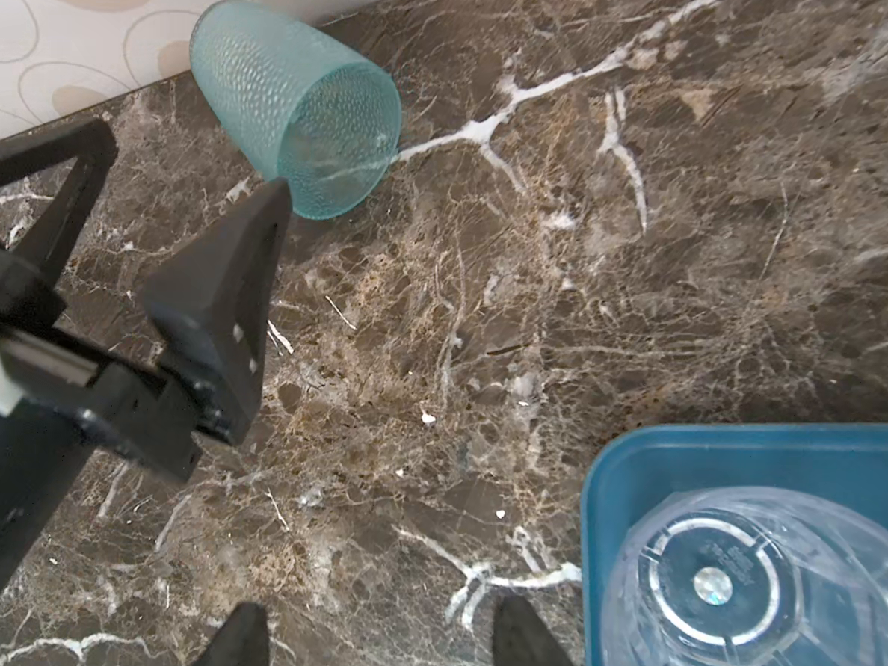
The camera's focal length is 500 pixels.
Where does the frosted tumbler near <285, 84> sit, left or right, with respect to the gripper?
=> left
Quick one: in the hand's frame, is the frosted tumbler near <285, 84> up or down from the tool line, and how far? [centimetres] Roughly is fine. Just the number. Positive means up.
=> +8
What's the approach distance from the fingertips to the frosted tumbler near <285, 84>? [centimetres] Roughly is fine. Just the number.
=> 19
